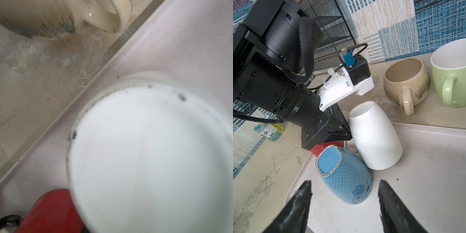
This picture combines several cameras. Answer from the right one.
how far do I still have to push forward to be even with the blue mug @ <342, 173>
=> 8.9 centimeters
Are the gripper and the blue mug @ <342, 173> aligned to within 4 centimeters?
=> no
